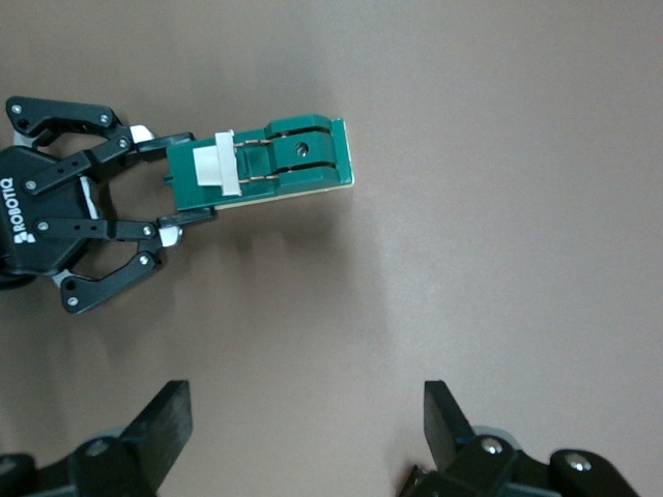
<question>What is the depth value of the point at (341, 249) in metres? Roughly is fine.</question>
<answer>about 0.29 m</answer>
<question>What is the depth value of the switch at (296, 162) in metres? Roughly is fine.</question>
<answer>about 0.25 m</answer>
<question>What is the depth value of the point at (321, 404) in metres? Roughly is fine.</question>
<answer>about 0.30 m</answer>
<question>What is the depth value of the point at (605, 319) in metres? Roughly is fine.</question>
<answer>about 0.30 m</answer>
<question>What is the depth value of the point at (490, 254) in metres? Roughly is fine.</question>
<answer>about 0.29 m</answer>
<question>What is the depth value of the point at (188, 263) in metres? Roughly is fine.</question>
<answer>about 0.30 m</answer>
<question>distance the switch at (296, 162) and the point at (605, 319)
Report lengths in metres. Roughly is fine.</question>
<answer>about 0.25 m</answer>
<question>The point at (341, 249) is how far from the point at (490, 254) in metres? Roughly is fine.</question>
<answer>about 0.11 m</answer>
